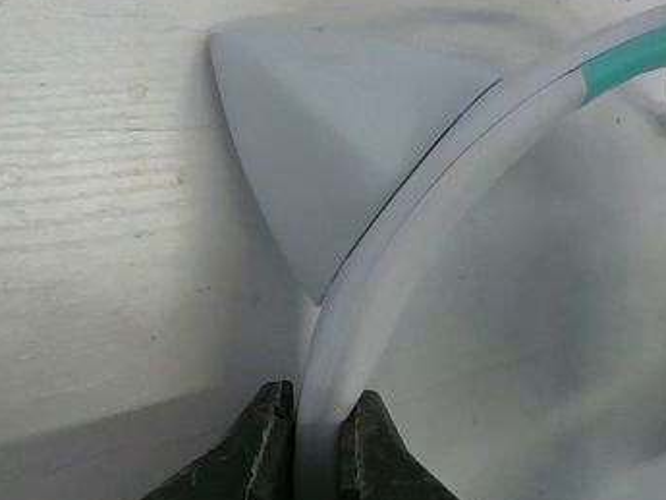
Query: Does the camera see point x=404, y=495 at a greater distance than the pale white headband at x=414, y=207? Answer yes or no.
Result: no
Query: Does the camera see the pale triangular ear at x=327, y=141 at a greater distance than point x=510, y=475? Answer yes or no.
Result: no
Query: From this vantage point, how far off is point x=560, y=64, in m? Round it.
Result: about 0.12 m
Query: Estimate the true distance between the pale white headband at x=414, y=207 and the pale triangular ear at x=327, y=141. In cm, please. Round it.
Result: about 2 cm
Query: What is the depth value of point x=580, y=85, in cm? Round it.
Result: about 12 cm
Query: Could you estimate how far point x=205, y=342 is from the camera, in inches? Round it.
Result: about 6 in
